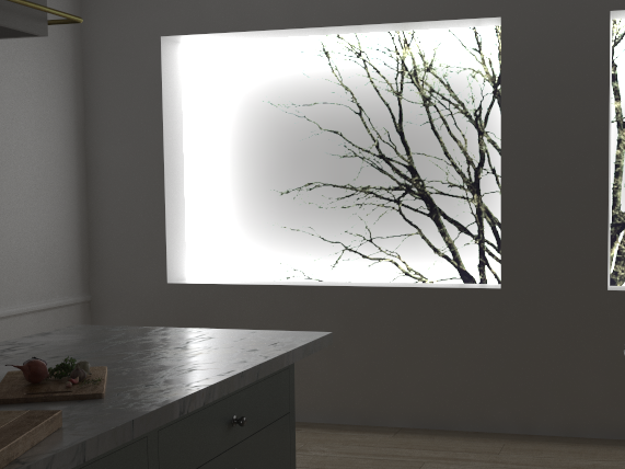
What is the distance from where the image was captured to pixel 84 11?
17.0 feet

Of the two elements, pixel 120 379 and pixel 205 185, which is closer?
pixel 120 379

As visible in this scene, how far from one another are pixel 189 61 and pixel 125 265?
1.19 meters

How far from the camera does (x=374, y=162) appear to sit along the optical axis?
5.13 metres

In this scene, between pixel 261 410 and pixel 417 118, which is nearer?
pixel 261 410

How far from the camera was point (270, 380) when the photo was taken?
2.68m

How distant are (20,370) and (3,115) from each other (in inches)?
102

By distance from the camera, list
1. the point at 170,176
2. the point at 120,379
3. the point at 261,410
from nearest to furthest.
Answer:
the point at 120,379 < the point at 261,410 < the point at 170,176

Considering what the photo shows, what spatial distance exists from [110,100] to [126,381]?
3.22 meters

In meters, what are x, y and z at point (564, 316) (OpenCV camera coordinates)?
(1.17, 0.38, 4.43)

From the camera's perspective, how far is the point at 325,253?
206 inches

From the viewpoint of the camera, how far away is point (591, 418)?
173 inches

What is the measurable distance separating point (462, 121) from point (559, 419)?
1.58 m

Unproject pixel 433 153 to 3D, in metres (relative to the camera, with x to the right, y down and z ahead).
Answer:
(0.63, -0.42, 5.02)

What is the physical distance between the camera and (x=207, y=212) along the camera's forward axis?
17.9ft

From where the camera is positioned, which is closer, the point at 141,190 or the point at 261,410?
the point at 261,410

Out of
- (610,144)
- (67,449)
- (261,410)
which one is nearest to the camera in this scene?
(67,449)

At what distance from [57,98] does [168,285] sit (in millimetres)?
1084

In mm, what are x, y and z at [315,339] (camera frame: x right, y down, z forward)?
(10, 298, 2767)

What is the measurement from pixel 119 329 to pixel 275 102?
2487mm

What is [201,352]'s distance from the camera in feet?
8.44

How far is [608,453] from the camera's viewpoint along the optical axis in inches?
162

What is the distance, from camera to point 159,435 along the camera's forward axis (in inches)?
82.2
